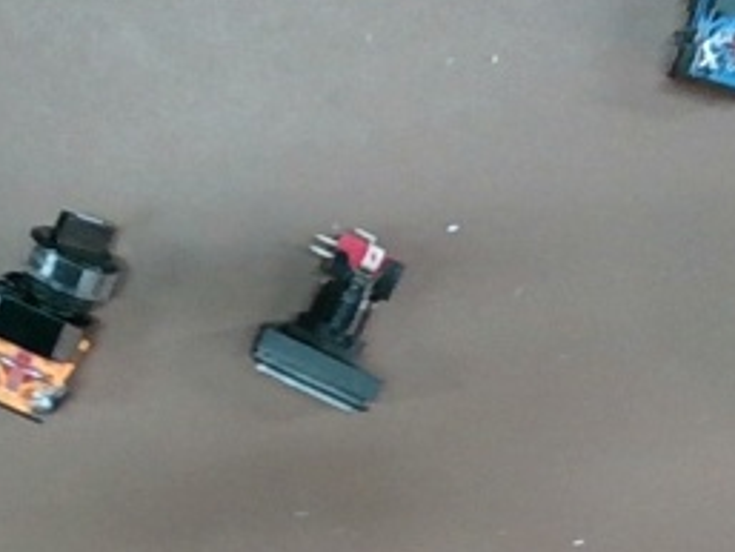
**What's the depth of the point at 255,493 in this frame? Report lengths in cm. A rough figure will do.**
45

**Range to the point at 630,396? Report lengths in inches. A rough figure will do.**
18

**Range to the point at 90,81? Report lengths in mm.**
423

